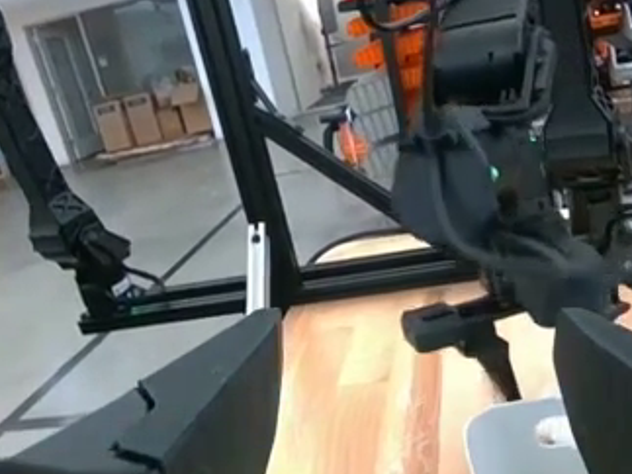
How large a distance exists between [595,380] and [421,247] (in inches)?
26.92

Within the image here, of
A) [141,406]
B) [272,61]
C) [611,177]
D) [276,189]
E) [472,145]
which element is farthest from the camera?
[272,61]

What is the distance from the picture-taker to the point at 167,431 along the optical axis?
0.065 metres

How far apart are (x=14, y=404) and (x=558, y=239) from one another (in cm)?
260.2

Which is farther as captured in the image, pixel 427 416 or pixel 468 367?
pixel 468 367

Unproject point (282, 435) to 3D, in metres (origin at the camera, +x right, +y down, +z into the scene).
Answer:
(-0.026, 0.159, 0.514)

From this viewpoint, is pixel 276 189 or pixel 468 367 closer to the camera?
pixel 468 367

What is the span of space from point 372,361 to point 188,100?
4881 mm

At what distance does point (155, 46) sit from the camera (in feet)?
16.701

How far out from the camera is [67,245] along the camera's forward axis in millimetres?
749

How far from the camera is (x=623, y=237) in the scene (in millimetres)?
648

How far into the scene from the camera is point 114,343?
9.306ft

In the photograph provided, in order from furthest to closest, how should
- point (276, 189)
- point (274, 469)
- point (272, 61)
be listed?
point (272, 61)
point (276, 189)
point (274, 469)

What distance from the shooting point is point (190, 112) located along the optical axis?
17.138 ft

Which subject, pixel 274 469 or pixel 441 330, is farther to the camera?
pixel 274 469

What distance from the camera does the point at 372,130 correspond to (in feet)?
8.829

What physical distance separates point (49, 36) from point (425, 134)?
17.849ft

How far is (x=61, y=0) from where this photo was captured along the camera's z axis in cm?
501.7

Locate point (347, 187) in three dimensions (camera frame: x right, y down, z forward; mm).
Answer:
(36, -56, 704)

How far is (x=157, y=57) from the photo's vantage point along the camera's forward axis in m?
5.116

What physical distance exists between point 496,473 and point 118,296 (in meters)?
0.580

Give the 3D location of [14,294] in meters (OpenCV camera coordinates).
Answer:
(-1.789, 0.342, 3.882)

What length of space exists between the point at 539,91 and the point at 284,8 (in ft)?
15.377
